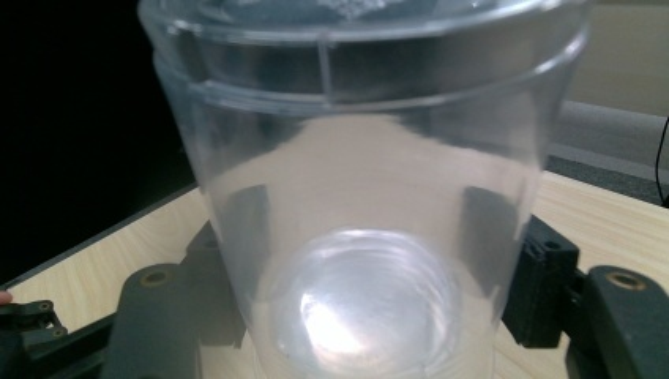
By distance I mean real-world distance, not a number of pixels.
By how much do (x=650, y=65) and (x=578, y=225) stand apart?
4.175 ft

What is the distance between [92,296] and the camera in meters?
0.350

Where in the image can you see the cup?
(363,149)

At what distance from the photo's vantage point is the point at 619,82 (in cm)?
125.4

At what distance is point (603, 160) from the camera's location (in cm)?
142.1

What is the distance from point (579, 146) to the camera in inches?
58.15

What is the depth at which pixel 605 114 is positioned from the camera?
1345 millimetres

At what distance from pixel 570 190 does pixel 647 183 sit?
1.350 m

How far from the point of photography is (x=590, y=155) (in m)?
1.448

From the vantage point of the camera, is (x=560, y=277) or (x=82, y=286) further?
(x=82, y=286)

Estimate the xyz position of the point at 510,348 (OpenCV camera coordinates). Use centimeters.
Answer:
(12.8, 11.4, 24.6)

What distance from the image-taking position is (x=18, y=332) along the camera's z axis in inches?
8.26

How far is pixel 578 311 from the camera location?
68 millimetres

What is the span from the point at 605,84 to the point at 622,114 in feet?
0.435

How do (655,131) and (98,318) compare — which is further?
(655,131)

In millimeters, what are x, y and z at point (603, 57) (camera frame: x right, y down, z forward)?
(996, -489, 1251)

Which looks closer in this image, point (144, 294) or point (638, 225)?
point (144, 294)

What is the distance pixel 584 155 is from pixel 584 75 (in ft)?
1.138
